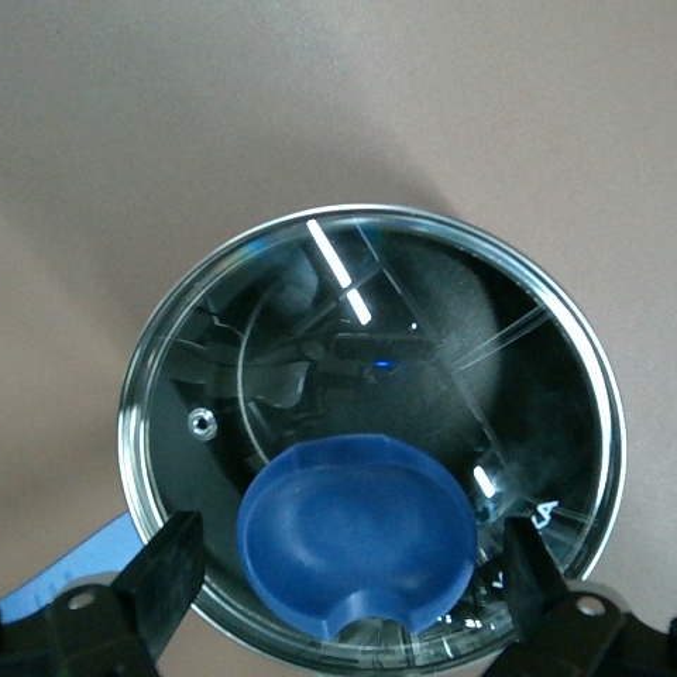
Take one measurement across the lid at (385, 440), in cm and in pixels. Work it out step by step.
Real size ≈ 16.7 cm
Opposite edges: (119, 440), (622, 440)
Size in pixels = 622 - 119 = 503 px
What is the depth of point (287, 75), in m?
0.238
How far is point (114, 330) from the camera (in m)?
0.266
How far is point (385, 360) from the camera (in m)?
0.232
